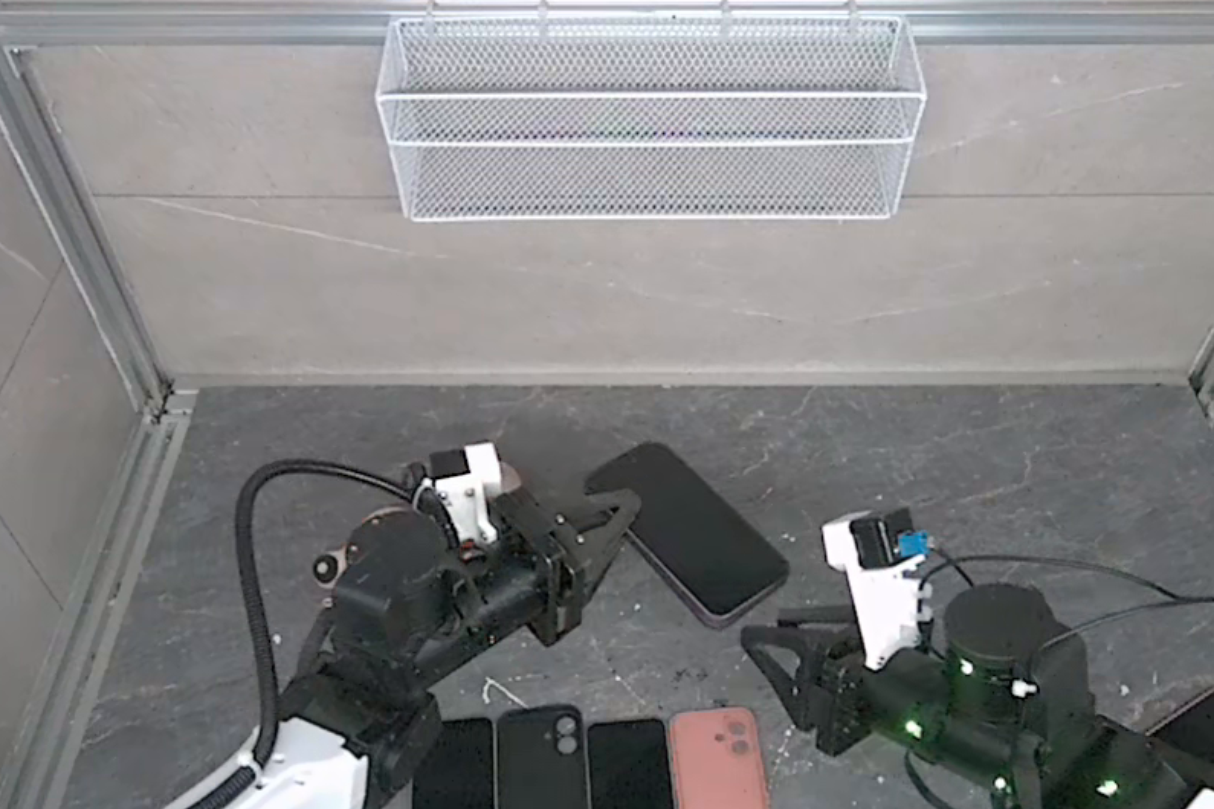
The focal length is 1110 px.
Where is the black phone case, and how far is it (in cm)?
(542, 753), 95.1 cm
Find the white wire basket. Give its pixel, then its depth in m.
(623, 138), 0.956 m
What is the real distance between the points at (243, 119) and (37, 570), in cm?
46.2
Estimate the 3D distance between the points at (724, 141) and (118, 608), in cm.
71.2
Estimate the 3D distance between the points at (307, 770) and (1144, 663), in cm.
77.5
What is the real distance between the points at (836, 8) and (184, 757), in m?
0.839
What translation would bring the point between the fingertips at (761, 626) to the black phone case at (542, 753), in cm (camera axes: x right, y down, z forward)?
-16.5, 13.3, 18.7
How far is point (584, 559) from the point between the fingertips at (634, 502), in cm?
7.8
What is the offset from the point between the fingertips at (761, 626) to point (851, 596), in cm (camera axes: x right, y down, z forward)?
4.4, -3.1, -9.1
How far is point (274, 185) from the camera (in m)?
1.079
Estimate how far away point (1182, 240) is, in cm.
114.1
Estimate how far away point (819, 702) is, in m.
0.666
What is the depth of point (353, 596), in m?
0.604
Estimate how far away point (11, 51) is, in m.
0.941
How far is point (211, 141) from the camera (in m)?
1.041
